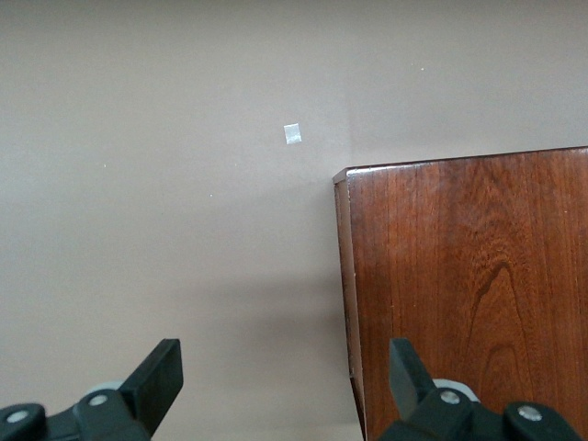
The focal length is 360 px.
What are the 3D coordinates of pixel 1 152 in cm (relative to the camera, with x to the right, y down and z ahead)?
(-49.4, -12.0, 59.0)

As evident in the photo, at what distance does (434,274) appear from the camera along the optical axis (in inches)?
14.80

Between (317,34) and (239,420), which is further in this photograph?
(239,420)

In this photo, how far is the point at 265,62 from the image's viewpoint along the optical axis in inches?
22.36

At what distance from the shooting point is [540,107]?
1.846 feet

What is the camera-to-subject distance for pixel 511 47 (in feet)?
1.827

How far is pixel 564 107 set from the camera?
561 mm

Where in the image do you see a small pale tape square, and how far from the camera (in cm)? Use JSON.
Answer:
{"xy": [291, 133], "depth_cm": 57.6}

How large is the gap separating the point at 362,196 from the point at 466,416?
286 millimetres

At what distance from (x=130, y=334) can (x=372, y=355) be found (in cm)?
43.2

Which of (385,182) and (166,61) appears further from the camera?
(166,61)

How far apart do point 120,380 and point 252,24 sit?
2.093ft

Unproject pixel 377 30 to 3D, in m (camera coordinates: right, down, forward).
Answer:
(0.127, -0.307, 0.560)

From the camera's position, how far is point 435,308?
379 millimetres

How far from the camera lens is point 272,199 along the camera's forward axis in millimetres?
584

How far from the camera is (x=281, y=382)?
606 millimetres

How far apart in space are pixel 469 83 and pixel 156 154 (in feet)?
1.696

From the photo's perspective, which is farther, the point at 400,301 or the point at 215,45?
the point at 215,45
